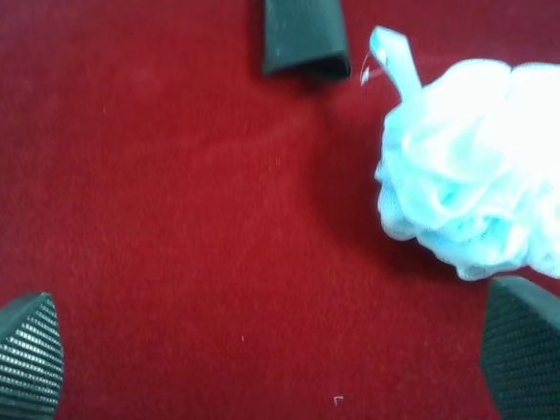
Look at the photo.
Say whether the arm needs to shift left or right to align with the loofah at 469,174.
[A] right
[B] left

[A] right

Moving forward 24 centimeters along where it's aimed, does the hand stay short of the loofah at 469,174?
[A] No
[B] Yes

[A] No

